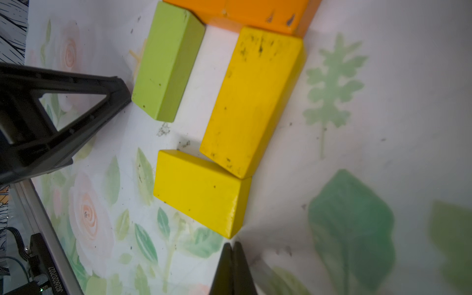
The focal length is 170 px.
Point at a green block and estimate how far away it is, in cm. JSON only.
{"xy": [177, 31], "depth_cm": 9.1}
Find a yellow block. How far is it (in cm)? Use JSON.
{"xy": [269, 55], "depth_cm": 6.8}
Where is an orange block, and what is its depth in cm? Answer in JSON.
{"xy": [286, 16], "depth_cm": 6.5}
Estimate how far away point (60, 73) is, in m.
0.12
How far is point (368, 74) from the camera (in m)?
0.06
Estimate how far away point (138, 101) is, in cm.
11.1
